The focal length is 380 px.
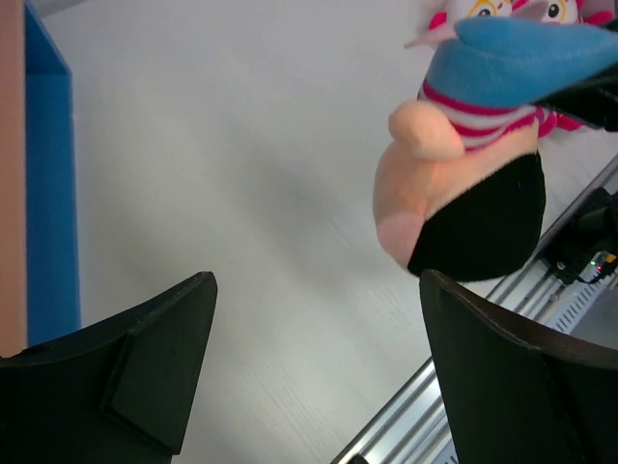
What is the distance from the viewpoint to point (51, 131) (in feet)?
1.555

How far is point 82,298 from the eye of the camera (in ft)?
1.462

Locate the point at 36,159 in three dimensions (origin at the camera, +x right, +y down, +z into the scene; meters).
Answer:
(-0.344, -0.091, 0.462)

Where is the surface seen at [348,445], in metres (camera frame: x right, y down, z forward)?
(0.043, 0.268, 0.473)

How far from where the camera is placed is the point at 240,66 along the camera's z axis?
0.569 m

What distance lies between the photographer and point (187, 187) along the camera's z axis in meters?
0.507

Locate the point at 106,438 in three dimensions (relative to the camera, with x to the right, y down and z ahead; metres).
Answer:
(-0.042, 0.042, 0.075)

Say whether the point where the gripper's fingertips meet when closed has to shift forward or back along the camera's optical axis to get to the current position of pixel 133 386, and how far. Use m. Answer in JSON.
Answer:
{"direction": "back", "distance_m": 0.064}

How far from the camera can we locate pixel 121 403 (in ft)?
0.262

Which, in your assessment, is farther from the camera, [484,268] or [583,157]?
[583,157]

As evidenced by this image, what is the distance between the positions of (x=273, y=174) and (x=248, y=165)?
0.122 ft

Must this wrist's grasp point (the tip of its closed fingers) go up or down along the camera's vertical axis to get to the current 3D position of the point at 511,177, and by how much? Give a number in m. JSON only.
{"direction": "up", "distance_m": 0.048}

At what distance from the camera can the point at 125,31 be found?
1.775ft

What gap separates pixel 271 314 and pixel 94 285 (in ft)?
0.717

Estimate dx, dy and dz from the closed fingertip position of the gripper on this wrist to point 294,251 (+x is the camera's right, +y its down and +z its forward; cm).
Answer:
(-2.7, 0.7, 36.9)

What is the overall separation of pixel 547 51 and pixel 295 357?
422 millimetres

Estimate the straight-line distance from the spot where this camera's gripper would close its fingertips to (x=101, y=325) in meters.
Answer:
0.078

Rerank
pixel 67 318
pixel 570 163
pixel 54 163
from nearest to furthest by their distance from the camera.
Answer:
pixel 67 318 < pixel 54 163 < pixel 570 163

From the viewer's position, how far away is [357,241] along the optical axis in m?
0.543

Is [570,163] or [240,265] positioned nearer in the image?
[240,265]

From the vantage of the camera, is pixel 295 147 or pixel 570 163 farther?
pixel 570 163

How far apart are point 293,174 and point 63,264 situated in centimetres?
31.0

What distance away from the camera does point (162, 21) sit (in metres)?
0.558

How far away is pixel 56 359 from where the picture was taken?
0.066 metres

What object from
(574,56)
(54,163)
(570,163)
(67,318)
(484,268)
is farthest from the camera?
(570,163)

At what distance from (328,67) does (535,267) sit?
18.19 inches

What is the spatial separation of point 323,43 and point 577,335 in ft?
2.036
